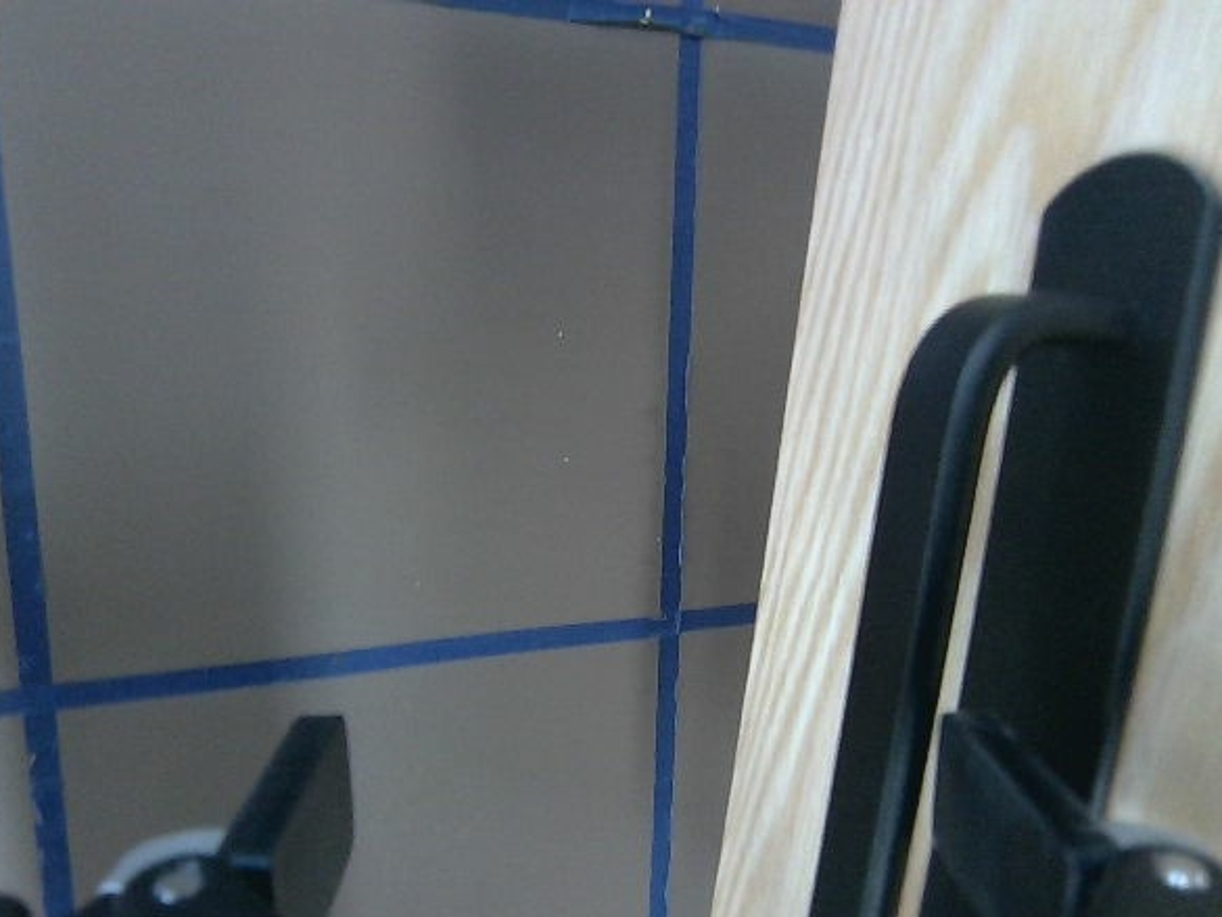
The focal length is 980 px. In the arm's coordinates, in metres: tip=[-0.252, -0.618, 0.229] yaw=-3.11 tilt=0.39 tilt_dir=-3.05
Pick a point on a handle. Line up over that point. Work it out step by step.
Handle: at (909, 627)
Going straight down, the gripper lands at: (386, 502)
Gap right in the picture ≈ 0.027 m
Gap up in the picture ≈ 0.024 m, after correcting for the viewing angle (in raw pixels, the point is below the landing spot)
Picture right, in the arm's axes = (cos(yaw), sin(yaw)) = (cos(-3.11), sin(-3.11)) = (-1.000, -0.032)
Picture up, in the arm's axes = (-sin(yaw), cos(yaw)) = (0.032, -1.000)
Move = gap right · picture right + gap up · picture up = 0.027 · (-1.000, -0.032) + 0.024 · (0.032, -1.000) = (-0.026, -0.025) m
Goal = tip + move = (-0.252, -0.618) + (-0.026, -0.025) = (-0.278, -0.643) m
Length of the move = √((-0.026)² + (-0.025)²) = 0.036 m
Lined up already (within 0.02 m)? 0.036 ≥ 0.02, so no
